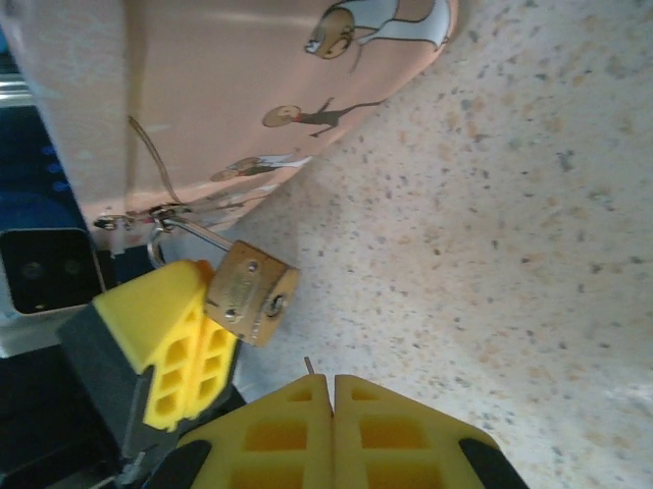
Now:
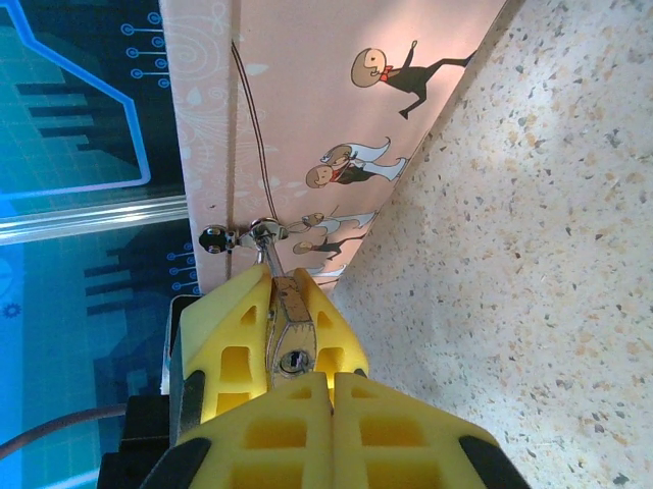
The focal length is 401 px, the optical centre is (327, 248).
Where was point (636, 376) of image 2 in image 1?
[531, 396]
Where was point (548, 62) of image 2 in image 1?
[510, 39]
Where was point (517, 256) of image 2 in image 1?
[436, 252]
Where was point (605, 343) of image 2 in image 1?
[509, 360]
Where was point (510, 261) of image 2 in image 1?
[428, 255]
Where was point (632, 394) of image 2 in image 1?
[523, 409]
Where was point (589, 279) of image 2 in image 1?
[506, 298]
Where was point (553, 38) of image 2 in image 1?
[522, 7]
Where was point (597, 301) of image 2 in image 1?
[510, 321]
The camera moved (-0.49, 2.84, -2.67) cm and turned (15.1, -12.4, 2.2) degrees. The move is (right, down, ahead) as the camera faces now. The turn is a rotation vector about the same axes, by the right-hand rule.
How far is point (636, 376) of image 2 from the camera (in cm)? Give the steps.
In image 1: (531, 396)
Lens distortion: small
Corrected for the turn = (531, 396) rotated by (-15.1, 12.4, -2.2) degrees = (716, 561)
Shift in y = 561 - 376 = 185 px
Pixels from centre = 561 - 248 = 313 px
Depth = (focal length * move down - pixels from centre * move ahead) / shift = (401 * 2.84 - 313 * (-2.67)) / 185 = (1138.84 - (-835.71)) / 185 = 1974.55 / 185 = 10.7 cm
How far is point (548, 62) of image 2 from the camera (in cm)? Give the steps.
In image 1: (510, 39)
Lens distortion: small
Corrected for the turn = (510, 39) rotated by (-15.1, 12.4, -2.2) degrees = (595, 135)
Shift in y = 135 - 62 = 73 px
Pixels from centre = 135 - 248 = -113 px
Depth = (focal length * move down - pixels from centre * move ahead) / shift = (401 * 2.84 - (-113) * (-2.67)) / 73 = (1138.84 - 301.71) / 73 = 837.13 / 73 = 11.5 cm
